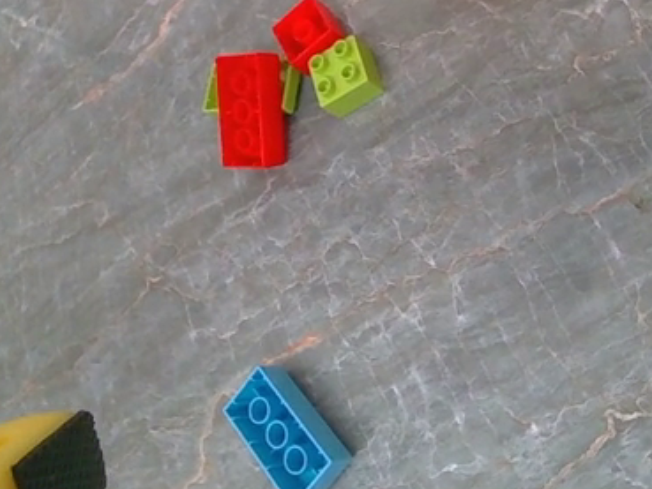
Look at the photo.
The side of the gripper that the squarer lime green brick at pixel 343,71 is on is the left.
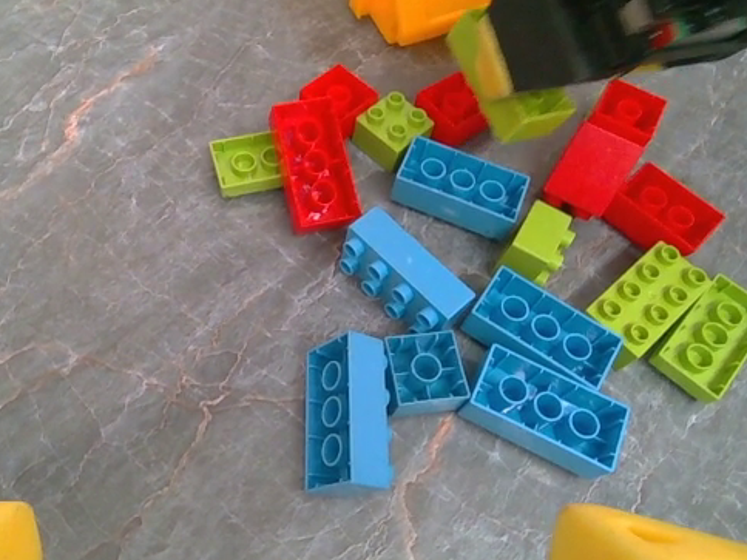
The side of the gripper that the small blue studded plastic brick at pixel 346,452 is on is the right.
